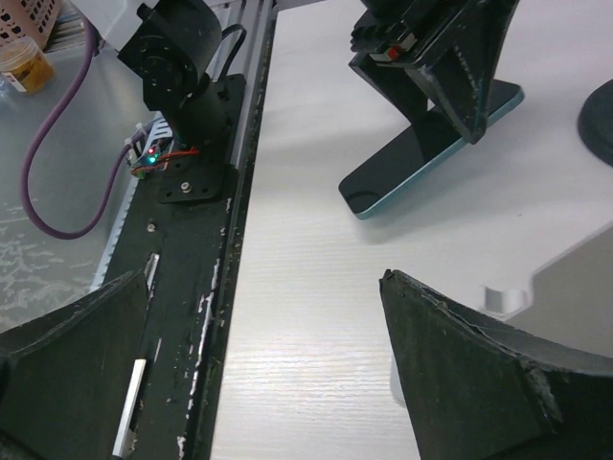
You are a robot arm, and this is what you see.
Operator: Tell me how far into the scene pixel [253, 394] sits, measured from the camera. (Unit: centimeters) Return JSON.
Robot: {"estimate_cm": 29.2}
Operator: Say the depth of pixel [111, 412]. (Unit: centimeters) Return JSON.
Robot: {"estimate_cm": 11.0}
Operator: How distant is pixel [111, 412] from pixel [413, 29]? (Unit: centimeters) Return JSON.
Robot: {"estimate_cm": 25.7}
Operator: What's the depth to pixel [317, 187]? (Unit: centimeters) Return JSON.
Robot: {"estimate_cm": 39.1}
Operator: Which lies at a shorter distance from the camera: pixel [222, 122] or pixel [403, 234]? Return JSON.
Robot: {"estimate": "pixel [403, 234]"}
Operator: Who's farther from the camera here, pixel [436, 333] or pixel [413, 29]? Return JSON.
Robot: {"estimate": "pixel [413, 29]"}
Operator: Can you estimate how far pixel [436, 333] is from pixel [403, 234]? (Unit: centimeters) Return JSON.
Robot: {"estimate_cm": 24.5}
